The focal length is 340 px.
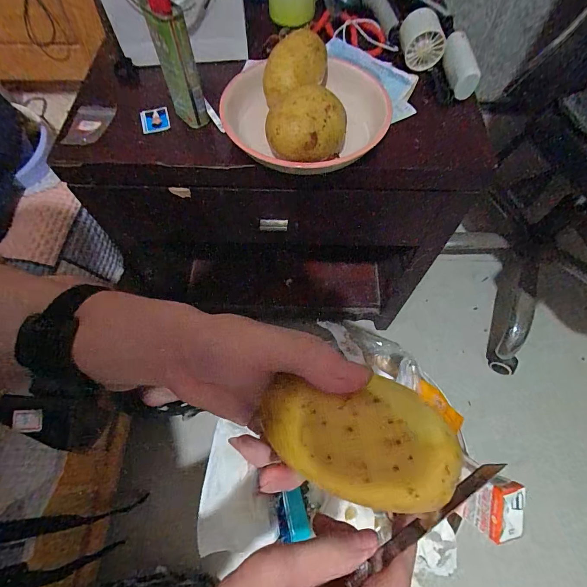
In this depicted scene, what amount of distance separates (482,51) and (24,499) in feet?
3.69

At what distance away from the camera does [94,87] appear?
0.66 m

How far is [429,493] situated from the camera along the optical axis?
0.14 meters

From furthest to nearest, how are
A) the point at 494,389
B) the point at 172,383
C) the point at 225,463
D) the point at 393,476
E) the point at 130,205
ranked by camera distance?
the point at 494,389, the point at 130,205, the point at 225,463, the point at 172,383, the point at 393,476

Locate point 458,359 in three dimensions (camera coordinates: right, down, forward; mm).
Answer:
(429, 172, 885)

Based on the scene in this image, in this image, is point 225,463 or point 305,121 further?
point 225,463

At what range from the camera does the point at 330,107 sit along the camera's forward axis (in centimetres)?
35.7

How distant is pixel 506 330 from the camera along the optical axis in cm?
79.8

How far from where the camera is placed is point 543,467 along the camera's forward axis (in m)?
0.76

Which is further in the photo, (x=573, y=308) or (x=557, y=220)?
(x=573, y=308)

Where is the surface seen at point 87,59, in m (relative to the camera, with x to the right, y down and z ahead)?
(-0.370, -0.421, 0.612)

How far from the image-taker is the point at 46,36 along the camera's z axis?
60.5 cm

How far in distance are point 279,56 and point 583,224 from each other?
78.3 centimetres

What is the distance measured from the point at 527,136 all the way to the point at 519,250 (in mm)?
305

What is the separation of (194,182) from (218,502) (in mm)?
392

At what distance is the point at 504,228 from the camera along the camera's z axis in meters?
0.83

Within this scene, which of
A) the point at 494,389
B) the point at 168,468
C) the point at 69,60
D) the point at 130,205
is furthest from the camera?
the point at 494,389

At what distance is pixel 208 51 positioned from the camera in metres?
0.52

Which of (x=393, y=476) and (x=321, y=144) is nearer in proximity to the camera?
(x=393, y=476)

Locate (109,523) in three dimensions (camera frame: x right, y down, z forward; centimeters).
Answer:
(-32.2, 40.2, 59.5)

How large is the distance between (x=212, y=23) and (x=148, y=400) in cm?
65.2

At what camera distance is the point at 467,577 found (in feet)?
2.28

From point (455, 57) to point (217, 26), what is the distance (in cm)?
31.7
